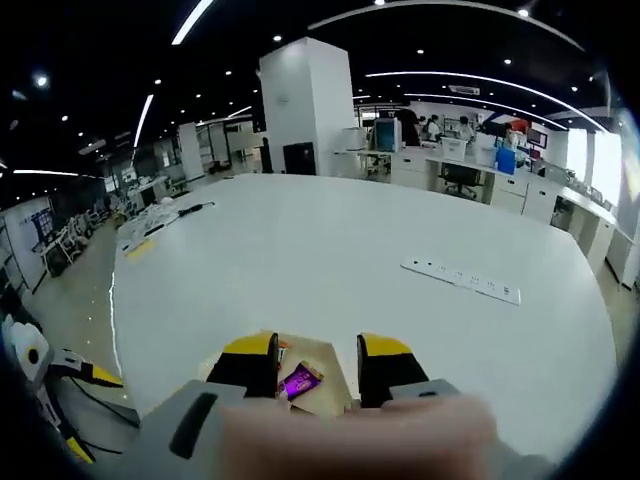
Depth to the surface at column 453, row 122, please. around 17.5 ft
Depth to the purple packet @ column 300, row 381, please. around 0.7 ft
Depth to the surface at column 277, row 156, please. around 10.4 ft
